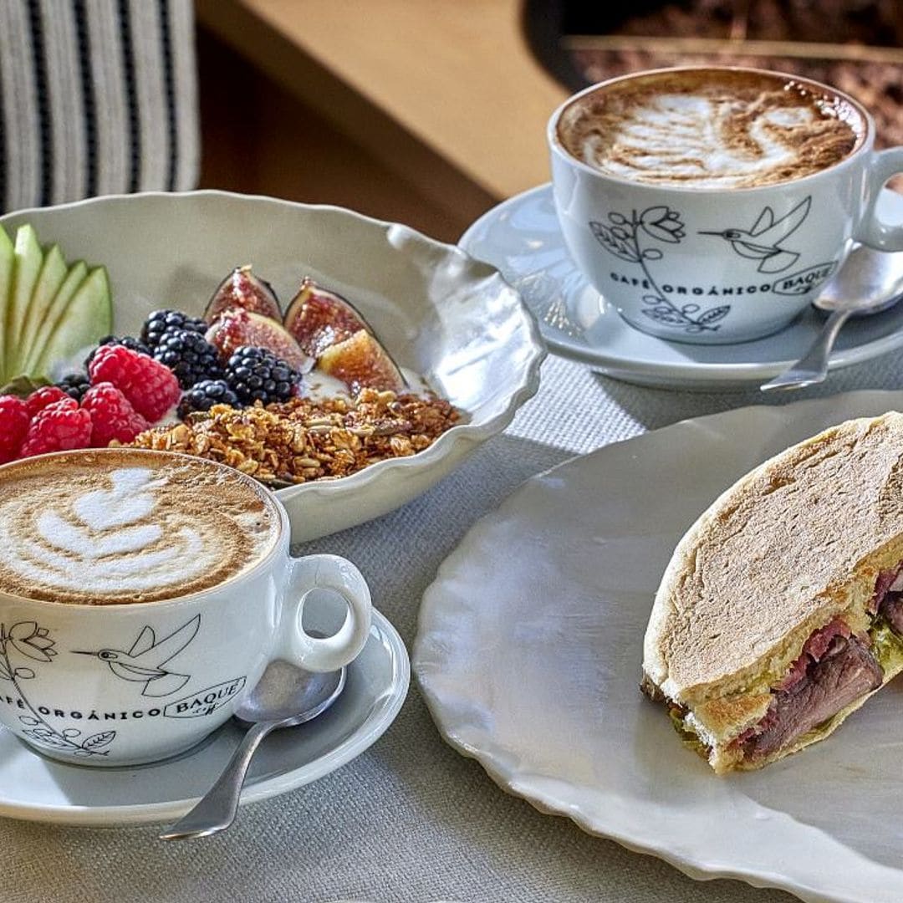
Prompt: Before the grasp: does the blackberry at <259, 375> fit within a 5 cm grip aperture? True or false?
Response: True

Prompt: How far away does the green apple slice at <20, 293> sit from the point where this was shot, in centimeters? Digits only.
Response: 72.9

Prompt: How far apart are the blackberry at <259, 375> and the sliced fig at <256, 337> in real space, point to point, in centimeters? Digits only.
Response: 2.5

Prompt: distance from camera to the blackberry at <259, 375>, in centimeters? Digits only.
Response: 68.9

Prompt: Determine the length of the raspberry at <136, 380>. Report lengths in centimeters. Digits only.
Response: 2.8

